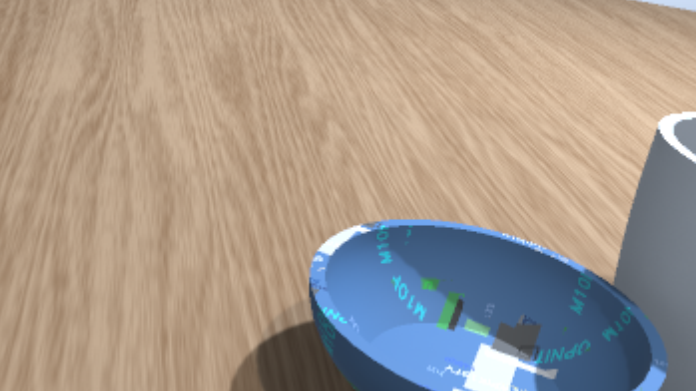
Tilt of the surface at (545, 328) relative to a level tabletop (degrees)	48
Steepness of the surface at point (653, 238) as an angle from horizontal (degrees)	86
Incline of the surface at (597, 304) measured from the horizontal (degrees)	74
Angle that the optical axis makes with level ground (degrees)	23
